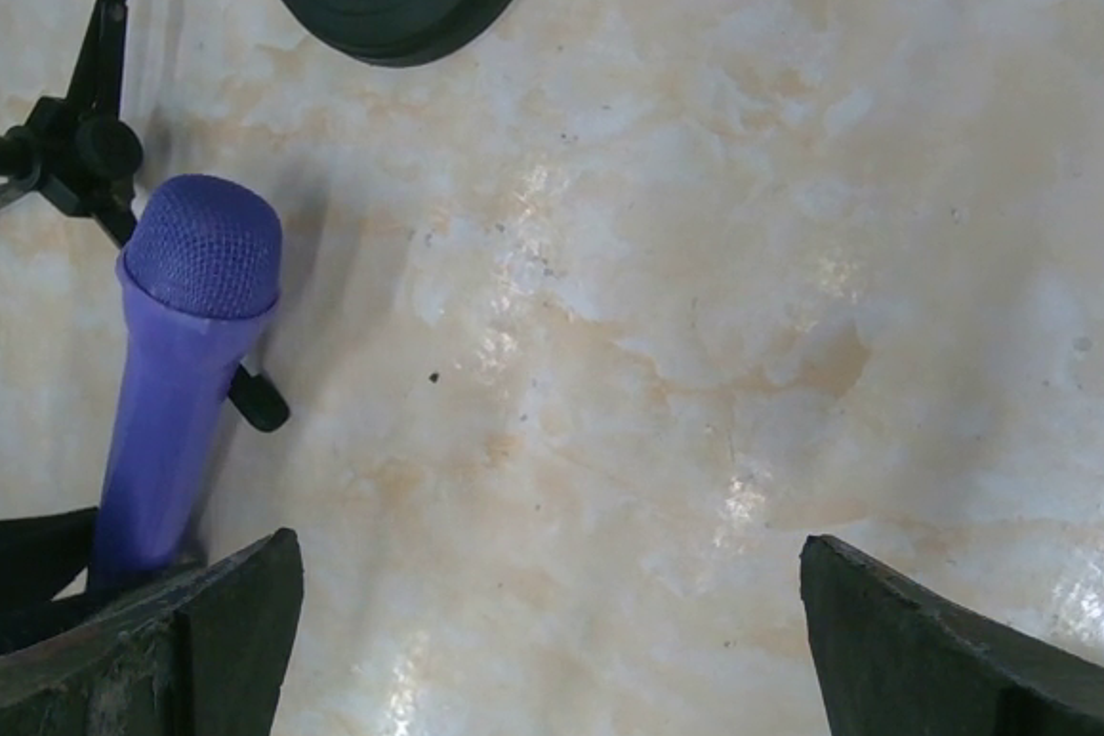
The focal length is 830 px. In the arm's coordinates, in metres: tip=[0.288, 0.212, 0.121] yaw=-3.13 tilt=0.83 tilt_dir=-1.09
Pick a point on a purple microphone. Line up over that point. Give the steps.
Purple microphone: pixel (199, 262)
Spot straight below the gripper: (718, 460)
Error right in the image ≈ -0.142 m
Error up in the image ≈ 0.058 m
Image right, in the arm's axes = (cos(yaw), sin(yaw)) = (cos(-3.13), sin(-3.13)) = (-1.000, -0.012)
Image up, in the arm's axes = (-sin(yaw), cos(yaw)) = (0.012, -1.000)
Move = error right × image right + error up × image up = -0.142 × (-1.000, -0.012) + 0.058 × (0.012, -1.000) = (0.143, -0.056) m
New position = tip + move = (0.288, 0.212) + (0.143, -0.056) = (0.431, 0.156) m
Length of the move = √(0.143² + (-0.056)²) = 0.154 m
Lined up before the move (within 0.02 m)? 0.154 ≥ 0.02, so no
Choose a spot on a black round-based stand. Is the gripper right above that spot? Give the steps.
Black round-based stand: pixel (395, 21)
Spot straight below the gripper: (718, 460)
Error right in the image ≈ -0.100 m
Error up in the image ≈ 0.132 m
Image right, in the arm's axes = (cos(yaw), sin(yaw)) = (cos(-3.13), sin(-3.13)) = (-1.000, -0.012)
Image up, in the arm's axes = (-sin(yaw), cos(yaw)) = (0.012, -1.000)
Move = error right × image right + error up × image up = -0.100 × (-1.000, -0.012) + 0.132 × (0.012, -1.000) = (0.102, -0.131) m
New position = tip + move = (0.288, 0.212) + (0.102, -0.131) = (0.390, 0.081) m
Length of the move = √(0.102² + (-0.131)²) = 0.166 m
Lined up (within 0.02 m)? 0.166 ≥ 0.02, so no
